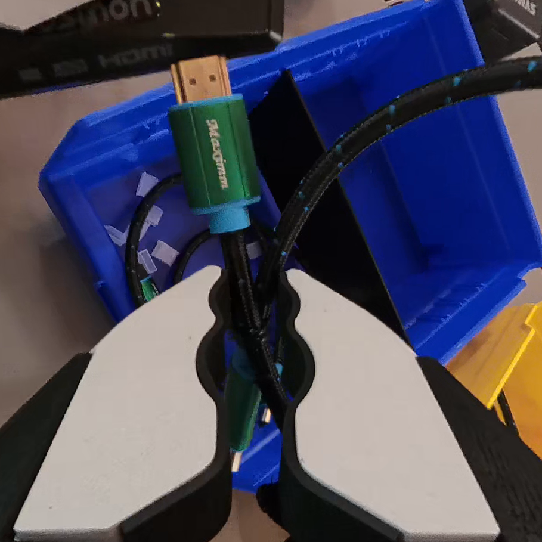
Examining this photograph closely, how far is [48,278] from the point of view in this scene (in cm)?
29.1

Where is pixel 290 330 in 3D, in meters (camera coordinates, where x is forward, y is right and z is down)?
(0.102, 0.004, 0.013)

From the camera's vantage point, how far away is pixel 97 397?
3.25 inches

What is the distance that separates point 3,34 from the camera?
110 mm

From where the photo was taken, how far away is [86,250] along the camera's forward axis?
0.256 metres

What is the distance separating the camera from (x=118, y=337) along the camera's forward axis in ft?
0.320

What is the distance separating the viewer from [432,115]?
39.0 cm

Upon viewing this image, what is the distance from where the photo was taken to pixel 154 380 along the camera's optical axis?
87 millimetres

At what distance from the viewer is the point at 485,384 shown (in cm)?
34.6

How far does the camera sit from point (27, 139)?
29.3cm
